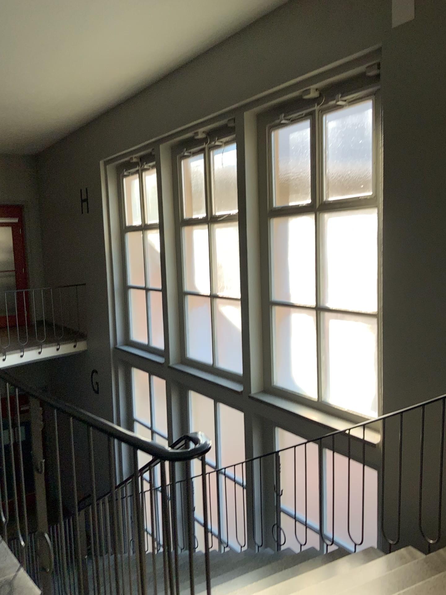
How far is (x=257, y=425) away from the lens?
4.94m

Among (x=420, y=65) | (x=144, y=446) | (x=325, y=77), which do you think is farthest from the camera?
(x=325, y=77)

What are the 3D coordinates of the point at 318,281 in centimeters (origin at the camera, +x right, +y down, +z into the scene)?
(80, -12, 424)

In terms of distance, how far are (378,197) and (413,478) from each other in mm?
1904

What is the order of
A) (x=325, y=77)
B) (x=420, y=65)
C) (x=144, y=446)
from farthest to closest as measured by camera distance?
(x=325, y=77) > (x=420, y=65) > (x=144, y=446)

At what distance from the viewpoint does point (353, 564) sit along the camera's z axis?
295cm

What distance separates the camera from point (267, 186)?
187 inches

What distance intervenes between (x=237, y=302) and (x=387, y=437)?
2.07m

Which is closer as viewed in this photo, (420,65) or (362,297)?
(420,65)

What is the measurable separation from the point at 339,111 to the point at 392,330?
5.83ft

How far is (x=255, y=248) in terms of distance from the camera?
4812 mm

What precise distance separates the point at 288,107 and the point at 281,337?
2.08m

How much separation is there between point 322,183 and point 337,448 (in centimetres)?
216

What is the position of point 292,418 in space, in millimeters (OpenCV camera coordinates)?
(610, 1087, 4406)

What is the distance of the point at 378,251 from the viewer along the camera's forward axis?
3396mm

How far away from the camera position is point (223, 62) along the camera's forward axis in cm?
470

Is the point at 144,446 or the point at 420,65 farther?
the point at 420,65

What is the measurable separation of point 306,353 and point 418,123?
213 cm

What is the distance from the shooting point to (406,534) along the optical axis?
3416mm

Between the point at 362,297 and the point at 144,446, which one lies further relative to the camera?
the point at 362,297

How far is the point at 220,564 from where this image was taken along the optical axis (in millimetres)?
3816

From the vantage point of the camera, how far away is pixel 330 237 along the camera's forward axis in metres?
4.16

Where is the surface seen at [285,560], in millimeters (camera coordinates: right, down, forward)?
(441, 1886, 3545)
